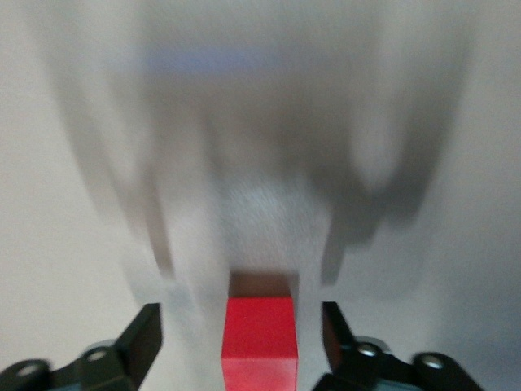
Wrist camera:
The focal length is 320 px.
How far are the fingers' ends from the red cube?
32mm
